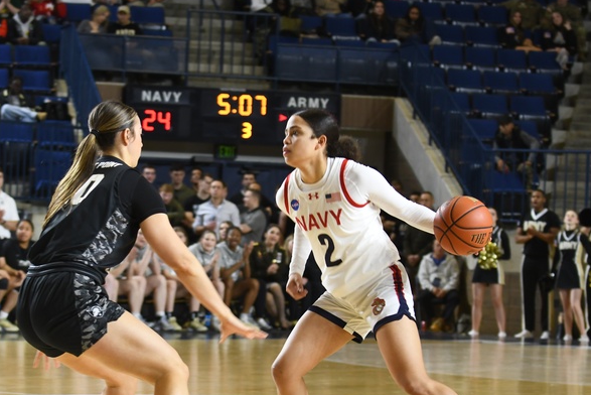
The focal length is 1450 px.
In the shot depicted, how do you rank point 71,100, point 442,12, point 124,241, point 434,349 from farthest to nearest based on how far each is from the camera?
point 442,12 > point 71,100 > point 434,349 > point 124,241

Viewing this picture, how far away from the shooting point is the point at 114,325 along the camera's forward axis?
5.79 metres

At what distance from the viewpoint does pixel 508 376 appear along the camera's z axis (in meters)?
13.4

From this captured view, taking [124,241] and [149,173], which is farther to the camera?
[149,173]

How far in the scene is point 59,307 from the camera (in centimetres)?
574

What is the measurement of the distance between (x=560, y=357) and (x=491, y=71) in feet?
30.2

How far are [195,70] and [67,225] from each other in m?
18.6

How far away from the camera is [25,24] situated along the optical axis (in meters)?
22.9

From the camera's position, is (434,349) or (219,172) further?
(219,172)

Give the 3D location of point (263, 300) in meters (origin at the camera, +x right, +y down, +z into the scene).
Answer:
(-0.44, 1.41, 19.86)

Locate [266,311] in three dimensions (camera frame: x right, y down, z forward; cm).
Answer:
(-40, 157, 1998)

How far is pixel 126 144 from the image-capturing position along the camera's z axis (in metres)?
6.08

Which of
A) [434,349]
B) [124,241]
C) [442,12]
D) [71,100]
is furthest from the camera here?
[442,12]

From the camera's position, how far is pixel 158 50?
23.2 metres

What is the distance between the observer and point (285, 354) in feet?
21.6

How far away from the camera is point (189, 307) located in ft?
64.2

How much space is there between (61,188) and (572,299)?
45.7 ft

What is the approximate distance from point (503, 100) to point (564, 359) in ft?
28.7

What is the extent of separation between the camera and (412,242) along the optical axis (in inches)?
829

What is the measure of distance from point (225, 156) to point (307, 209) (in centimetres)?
1544

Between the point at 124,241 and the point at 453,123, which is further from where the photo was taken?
the point at 453,123

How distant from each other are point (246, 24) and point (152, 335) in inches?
758

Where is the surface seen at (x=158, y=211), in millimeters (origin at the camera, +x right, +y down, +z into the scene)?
(-552, 55, 5862)
